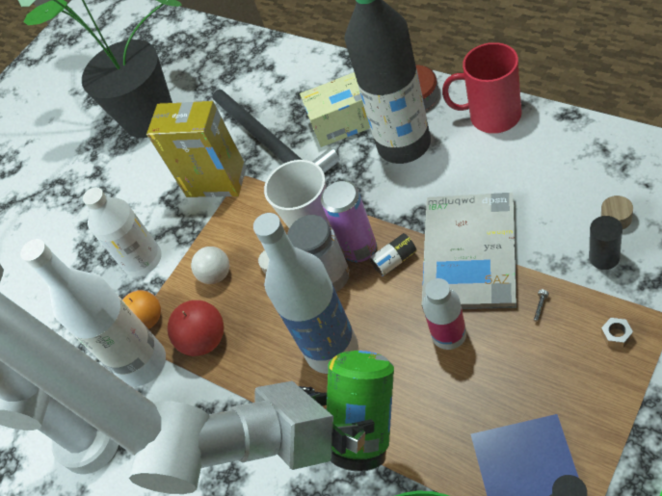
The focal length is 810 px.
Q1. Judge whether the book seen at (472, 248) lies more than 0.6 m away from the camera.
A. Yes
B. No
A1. A

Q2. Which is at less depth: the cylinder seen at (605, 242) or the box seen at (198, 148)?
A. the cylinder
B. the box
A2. A

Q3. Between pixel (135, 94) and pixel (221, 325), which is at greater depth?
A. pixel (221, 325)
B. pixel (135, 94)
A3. B

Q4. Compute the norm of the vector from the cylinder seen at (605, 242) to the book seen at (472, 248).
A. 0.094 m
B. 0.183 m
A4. B

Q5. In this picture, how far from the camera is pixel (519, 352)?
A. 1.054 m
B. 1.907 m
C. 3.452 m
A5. A

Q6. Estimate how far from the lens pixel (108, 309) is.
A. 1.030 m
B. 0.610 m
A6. A

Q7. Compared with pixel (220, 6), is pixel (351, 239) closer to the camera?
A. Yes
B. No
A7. A

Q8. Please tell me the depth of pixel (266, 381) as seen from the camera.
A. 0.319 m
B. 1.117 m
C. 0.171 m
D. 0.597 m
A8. B

